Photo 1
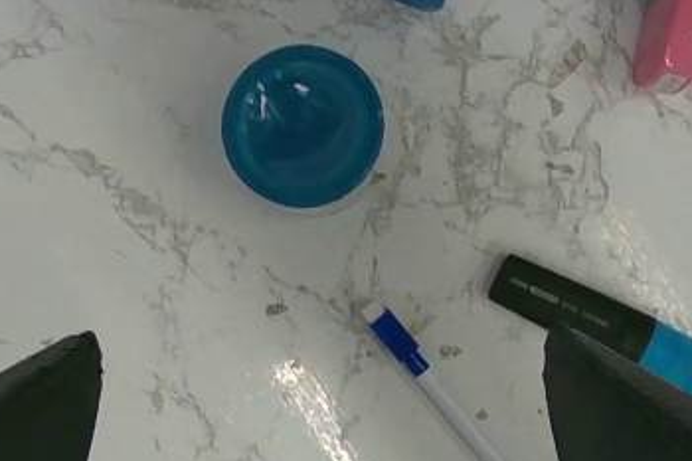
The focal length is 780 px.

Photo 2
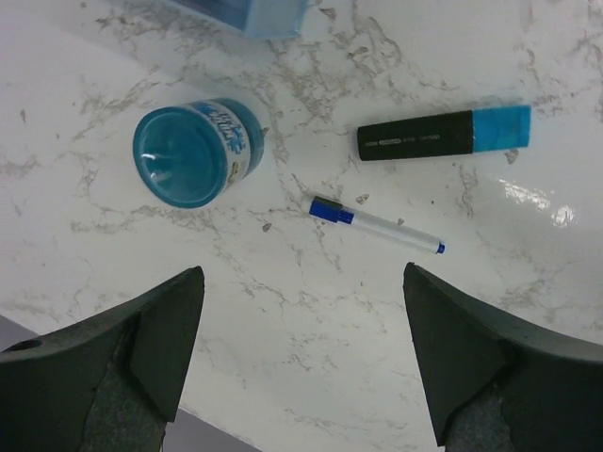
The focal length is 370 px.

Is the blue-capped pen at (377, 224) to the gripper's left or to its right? right
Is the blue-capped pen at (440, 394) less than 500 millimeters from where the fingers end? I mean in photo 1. yep
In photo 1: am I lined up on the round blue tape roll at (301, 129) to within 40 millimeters nope
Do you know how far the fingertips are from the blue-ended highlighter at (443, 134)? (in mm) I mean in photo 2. 144
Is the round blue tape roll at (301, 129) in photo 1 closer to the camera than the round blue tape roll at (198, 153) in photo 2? nope
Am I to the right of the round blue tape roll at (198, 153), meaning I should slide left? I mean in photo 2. yep
